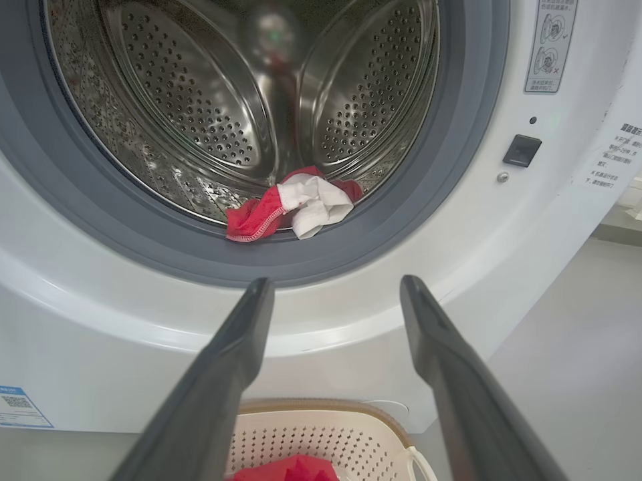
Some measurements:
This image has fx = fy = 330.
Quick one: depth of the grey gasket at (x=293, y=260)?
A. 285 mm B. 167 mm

A.

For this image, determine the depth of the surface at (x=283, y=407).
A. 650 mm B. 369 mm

B.

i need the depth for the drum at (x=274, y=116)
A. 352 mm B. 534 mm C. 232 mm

B.

